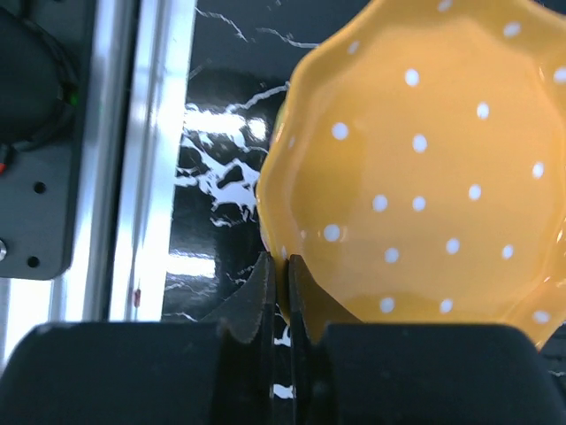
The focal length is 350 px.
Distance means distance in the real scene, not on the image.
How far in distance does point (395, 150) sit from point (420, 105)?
0.026 metres

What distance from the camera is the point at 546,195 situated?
18.9 centimetres

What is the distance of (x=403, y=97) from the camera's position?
172 millimetres

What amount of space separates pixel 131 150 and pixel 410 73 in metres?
0.162

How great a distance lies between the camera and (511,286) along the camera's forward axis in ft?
0.630

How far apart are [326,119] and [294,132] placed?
0.066 feet

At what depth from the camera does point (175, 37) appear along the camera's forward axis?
0.199m

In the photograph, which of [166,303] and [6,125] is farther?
[166,303]

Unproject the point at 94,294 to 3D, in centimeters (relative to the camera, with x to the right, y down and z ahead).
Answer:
(-11.4, 4.6, 20.4)

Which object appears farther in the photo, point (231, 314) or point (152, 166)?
point (152, 166)

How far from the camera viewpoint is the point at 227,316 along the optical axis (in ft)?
0.265

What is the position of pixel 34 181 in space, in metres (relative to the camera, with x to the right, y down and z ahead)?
(-0.136, -0.018, 0.184)

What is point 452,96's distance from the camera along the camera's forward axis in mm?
174

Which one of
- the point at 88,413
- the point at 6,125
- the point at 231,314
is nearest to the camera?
the point at 88,413

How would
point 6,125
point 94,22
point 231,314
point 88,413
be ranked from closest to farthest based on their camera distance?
point 88,413 → point 231,314 → point 6,125 → point 94,22

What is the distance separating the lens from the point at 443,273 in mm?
185

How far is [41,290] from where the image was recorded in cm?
19.5

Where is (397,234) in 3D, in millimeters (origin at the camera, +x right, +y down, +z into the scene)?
(57, 9, 179)

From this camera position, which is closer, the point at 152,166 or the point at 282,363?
the point at 282,363

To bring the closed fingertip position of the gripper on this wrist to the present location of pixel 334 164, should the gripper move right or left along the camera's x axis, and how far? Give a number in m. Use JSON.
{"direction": "right", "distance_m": 0.025}

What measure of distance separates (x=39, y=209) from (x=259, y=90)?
138 mm

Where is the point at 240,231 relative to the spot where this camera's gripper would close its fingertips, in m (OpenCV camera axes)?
(-0.025, -0.010, 0.058)

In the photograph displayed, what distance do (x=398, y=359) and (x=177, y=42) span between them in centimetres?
21.5

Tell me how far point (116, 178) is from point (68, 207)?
0.106 feet

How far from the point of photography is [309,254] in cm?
16.3

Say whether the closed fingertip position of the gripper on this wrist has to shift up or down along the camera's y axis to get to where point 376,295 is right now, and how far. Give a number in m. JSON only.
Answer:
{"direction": "down", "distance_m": 0.021}

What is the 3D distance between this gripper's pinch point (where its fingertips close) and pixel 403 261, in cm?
7.0
